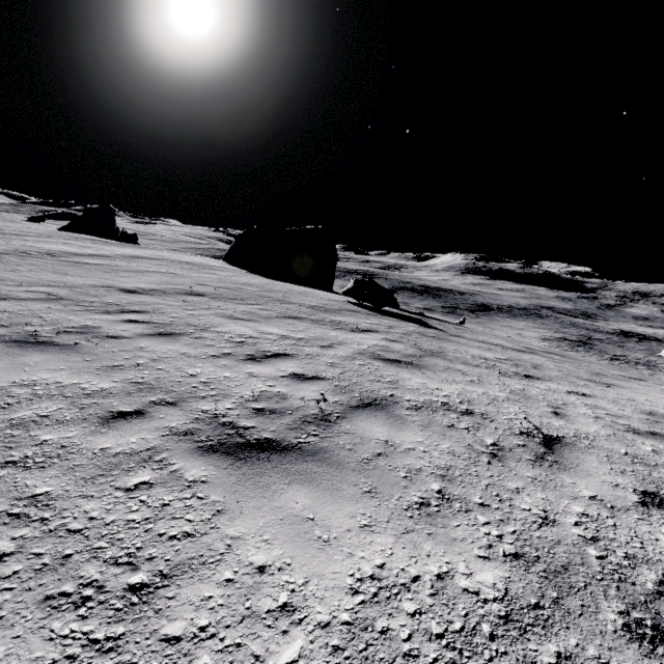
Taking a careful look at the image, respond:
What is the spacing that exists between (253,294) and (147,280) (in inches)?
162

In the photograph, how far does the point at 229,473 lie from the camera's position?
2.68 meters

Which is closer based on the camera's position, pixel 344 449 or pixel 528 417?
pixel 344 449

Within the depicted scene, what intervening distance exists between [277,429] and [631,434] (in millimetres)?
5064

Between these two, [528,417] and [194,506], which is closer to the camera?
[194,506]

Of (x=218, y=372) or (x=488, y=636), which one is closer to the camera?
(x=488, y=636)

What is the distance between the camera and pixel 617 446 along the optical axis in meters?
4.17

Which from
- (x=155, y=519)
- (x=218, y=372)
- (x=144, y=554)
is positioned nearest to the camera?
(x=144, y=554)

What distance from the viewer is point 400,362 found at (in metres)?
6.66

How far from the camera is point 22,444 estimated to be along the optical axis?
2678mm

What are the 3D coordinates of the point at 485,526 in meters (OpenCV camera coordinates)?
(1.15, 1.46, 2.49)

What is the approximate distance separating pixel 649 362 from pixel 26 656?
65449 mm

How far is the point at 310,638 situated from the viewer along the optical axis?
5.16 feet

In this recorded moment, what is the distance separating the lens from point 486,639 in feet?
5.50

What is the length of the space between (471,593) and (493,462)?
67.7 inches

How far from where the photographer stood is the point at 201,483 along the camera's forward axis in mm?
2525

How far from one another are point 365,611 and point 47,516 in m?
1.99

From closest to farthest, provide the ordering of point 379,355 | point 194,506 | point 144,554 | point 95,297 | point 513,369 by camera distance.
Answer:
point 144,554, point 194,506, point 379,355, point 513,369, point 95,297

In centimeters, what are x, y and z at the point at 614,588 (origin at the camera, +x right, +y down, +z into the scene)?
(178, 162, 209)

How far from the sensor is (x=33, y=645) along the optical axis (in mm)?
1414

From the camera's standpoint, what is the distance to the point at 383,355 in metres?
6.95

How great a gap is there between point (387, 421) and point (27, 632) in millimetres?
3196

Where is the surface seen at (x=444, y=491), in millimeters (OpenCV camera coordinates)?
(966, 1366, 2848)
